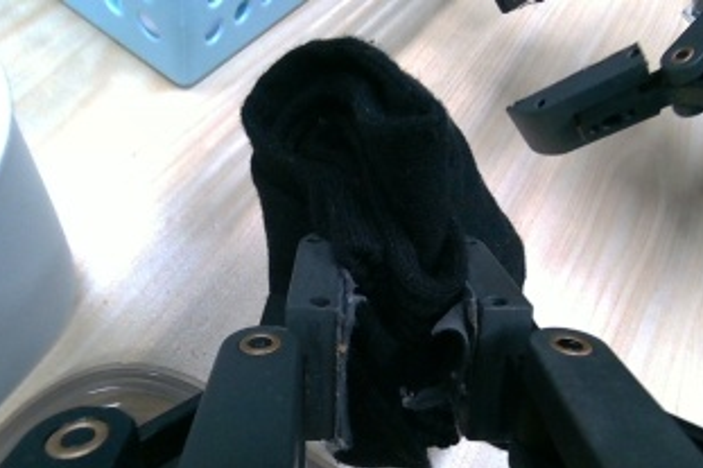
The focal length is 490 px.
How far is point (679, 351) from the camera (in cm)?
19.7
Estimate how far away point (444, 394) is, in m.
0.089
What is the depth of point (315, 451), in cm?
14.4
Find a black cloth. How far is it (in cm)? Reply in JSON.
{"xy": [367, 175], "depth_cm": 9.0}
